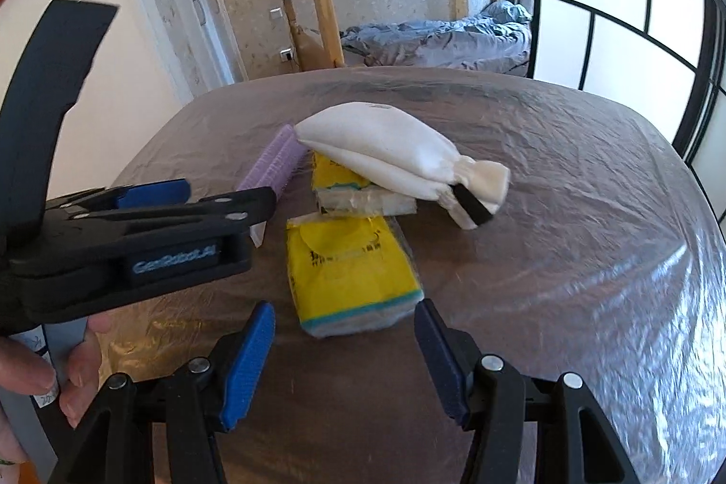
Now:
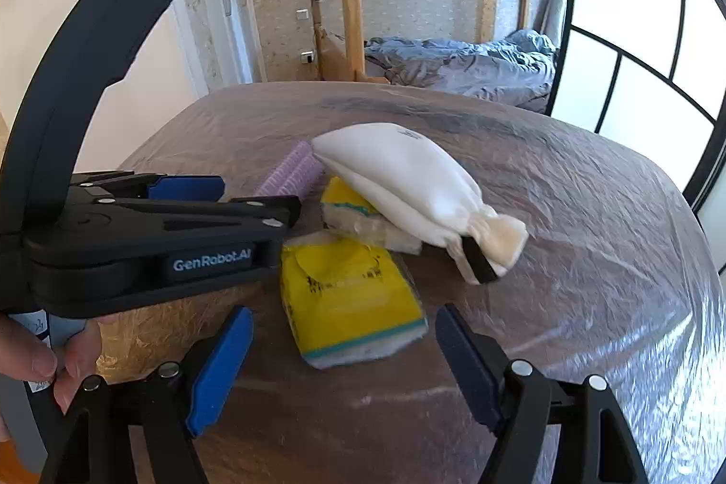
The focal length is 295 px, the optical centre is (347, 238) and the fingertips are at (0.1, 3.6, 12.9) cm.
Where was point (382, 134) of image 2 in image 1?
[358, 111]
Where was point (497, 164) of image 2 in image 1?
[470, 123]
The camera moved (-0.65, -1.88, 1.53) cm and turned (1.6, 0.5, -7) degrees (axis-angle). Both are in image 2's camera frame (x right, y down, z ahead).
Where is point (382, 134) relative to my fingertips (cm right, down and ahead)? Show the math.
In image 1: (358, 111)
Lens distortion: too large to triangulate
Depth by eye: about 13.2 cm
Right of the camera: about 1.7 cm
Down from the camera: about -4.9 cm
Offset = (right, down, depth) - fingertips = (1.7, -4.9, 13.2) - (0.1, 3.6, 12.9) = (1.6, -8.5, 0.3) cm
Would the fingertips close on that exact spot? no
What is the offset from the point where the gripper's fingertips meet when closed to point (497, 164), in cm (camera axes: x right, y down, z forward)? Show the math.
In image 1: (470, 123)
Lens distortion: significant, but it mostly cancels in the depth
With the camera's turn undone = (470, 123) rotated by (-1.6, -0.5, 7) degrees = (478, 148)
Shift in x = 478 - 497 = -19 px
Pixels from centre = 478 - 347 = 131 px
Depth = (focal length * move right - pixels from centre * move ahead) / shift = (295 * (-0.65) - 131 * 1.53) / (-19) = (-191.75 - 200.43) / (-19) = -392.18 / (-19) = 20.6 cm
Right of the camera: about 11.9 cm
Down from the camera: about -5.8 cm
Offset = (right, down, depth) - fingertips = (11.9, -5.8, 20.6) - (0.1, 3.6, 12.9) = (11.8, -9.4, 7.7) cm
Would the fingertips close on that exact spot? no
